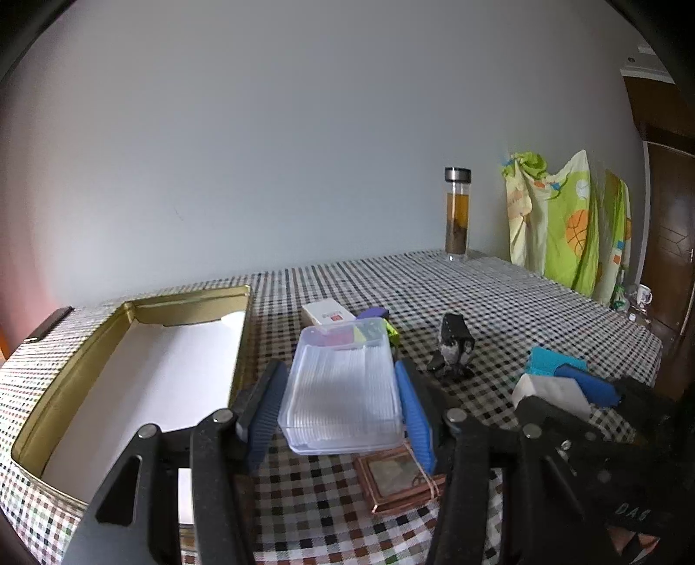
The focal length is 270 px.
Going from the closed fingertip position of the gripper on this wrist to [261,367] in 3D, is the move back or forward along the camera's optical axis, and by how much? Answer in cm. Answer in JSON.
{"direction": "forward", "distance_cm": 11.2}

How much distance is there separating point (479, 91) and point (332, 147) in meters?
0.491

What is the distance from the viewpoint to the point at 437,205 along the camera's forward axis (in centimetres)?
59.1

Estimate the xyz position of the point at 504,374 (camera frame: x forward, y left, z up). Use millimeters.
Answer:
(207, -155, -74)

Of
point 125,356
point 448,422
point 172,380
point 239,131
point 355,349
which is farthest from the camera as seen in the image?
point 239,131

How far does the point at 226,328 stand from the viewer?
0.979 ft

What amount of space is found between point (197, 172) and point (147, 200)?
123 millimetres

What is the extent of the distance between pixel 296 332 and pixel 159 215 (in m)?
0.392

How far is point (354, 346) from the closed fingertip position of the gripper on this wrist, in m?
0.013

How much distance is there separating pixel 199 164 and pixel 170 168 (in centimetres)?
6.2

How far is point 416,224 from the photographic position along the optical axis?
1.946 ft

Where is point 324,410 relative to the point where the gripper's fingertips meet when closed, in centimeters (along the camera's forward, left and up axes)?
(-2.8, 0.6, -1.2)

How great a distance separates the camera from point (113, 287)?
0.435 m

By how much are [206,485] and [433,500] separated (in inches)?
5.04

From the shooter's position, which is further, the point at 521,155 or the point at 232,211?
the point at 521,155

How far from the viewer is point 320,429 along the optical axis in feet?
0.319

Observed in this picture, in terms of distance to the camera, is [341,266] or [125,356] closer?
[125,356]

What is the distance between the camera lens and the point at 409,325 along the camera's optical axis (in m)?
0.306

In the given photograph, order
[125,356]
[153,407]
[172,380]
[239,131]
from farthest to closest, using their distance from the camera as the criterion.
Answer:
[239,131]
[125,356]
[172,380]
[153,407]

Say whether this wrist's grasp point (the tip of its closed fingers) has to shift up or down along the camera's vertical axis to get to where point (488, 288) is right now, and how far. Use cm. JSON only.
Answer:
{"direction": "up", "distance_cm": 4.8}

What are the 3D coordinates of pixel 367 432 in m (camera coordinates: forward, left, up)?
(0.097, -0.011, -0.055)

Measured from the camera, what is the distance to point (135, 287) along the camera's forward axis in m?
0.455

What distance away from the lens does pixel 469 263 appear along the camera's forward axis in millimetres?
533

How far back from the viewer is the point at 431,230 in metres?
0.611

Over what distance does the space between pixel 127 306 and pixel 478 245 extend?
2.590 feet

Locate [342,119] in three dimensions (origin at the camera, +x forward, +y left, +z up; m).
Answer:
(0.458, -0.005, 0.363)

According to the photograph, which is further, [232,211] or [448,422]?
[232,211]
